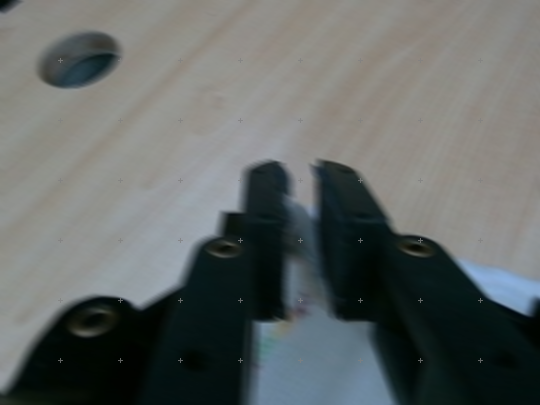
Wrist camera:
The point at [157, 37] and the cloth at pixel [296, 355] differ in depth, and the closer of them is the cloth at pixel [296, 355].
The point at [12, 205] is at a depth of 17.9 cm.
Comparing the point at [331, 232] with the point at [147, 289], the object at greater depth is the point at [147, 289].
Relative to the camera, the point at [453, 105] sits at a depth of 19.0 cm.
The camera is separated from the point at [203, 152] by 18.6 cm.
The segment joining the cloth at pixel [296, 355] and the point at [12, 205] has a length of 15.2 cm.
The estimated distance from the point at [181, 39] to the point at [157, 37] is 1.6 cm.
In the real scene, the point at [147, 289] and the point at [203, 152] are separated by 7.2 cm, point to point.
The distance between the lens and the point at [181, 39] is 22.8 cm.
